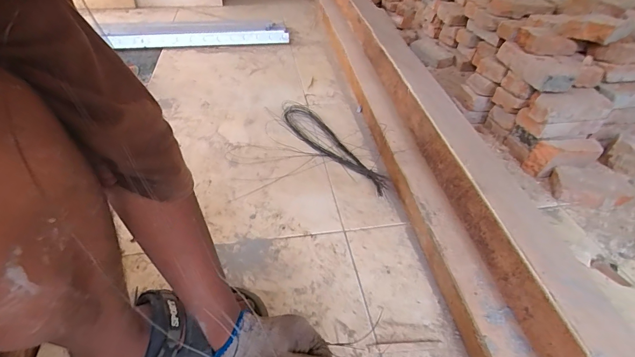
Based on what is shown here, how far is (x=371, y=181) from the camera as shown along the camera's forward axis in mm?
781

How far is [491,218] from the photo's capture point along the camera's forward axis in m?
0.540

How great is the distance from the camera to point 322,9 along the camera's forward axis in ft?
5.445

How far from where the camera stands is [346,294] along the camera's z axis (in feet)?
1.905

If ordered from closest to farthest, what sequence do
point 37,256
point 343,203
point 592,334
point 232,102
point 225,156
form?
point 37,256 → point 592,334 → point 343,203 → point 225,156 → point 232,102

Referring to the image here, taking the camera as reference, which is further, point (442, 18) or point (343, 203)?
point (442, 18)

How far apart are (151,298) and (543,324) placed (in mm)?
529

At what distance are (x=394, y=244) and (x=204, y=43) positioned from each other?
1122 mm

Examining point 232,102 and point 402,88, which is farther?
point 232,102

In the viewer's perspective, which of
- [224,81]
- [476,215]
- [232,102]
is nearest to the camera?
[476,215]

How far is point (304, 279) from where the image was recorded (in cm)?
59.9

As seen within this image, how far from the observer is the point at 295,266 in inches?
24.24

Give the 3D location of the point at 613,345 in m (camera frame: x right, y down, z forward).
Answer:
(0.357, 0.202, 0.404)

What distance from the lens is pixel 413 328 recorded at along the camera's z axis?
21.24 inches

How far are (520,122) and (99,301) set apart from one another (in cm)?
91.2

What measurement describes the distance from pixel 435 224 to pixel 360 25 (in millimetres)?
904

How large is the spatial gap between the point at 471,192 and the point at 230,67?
0.973 meters

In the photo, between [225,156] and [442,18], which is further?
[442,18]

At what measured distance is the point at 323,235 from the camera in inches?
26.47

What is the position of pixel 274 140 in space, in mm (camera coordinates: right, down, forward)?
(-114, -100, 884)

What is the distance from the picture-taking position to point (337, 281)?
1.966 feet

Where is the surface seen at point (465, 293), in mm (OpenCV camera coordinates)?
(229, 179, 520)

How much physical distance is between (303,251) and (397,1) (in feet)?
4.539
